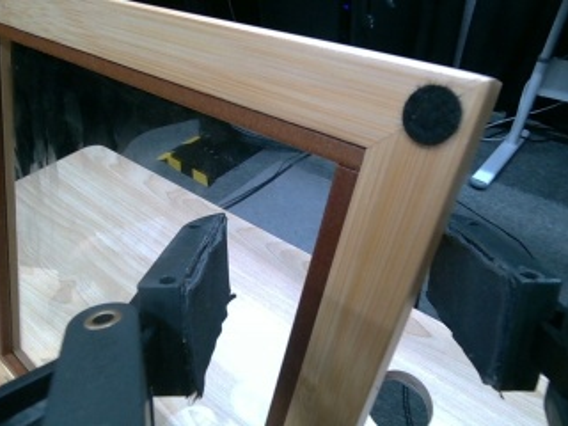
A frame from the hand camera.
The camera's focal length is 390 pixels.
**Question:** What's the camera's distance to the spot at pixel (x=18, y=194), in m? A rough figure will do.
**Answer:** about 0.20 m

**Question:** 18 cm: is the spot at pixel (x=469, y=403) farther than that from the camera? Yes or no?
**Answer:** yes

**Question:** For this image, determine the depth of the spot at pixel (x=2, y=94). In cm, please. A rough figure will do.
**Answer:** about 19 cm

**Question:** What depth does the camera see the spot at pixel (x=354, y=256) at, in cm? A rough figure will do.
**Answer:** about 7 cm

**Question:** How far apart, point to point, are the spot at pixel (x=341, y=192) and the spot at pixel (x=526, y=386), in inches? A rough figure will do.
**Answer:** about 2 in

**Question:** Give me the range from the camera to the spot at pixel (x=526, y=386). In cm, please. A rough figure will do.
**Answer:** about 7 cm

